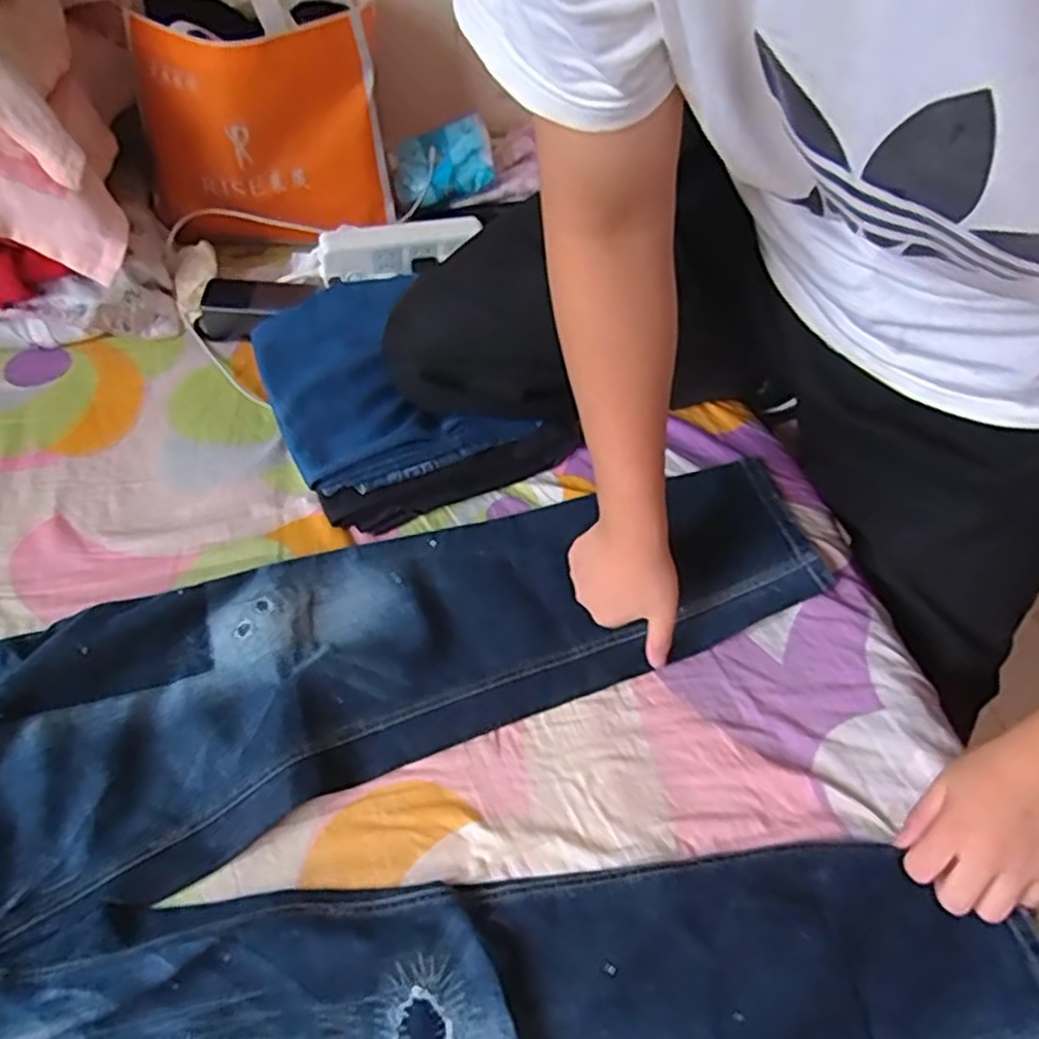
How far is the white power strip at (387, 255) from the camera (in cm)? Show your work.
Endpoints: (314, 249), (482, 229)
True span ≈ 19.2 cm
Span in pixels = √((482 - 314)² + (249 - 229)²) = 169 px
Focal length ≈ 740 px
Depth = focal length · true span / span in pixels = 740 · 19.2 / 169 = 84.1 cm
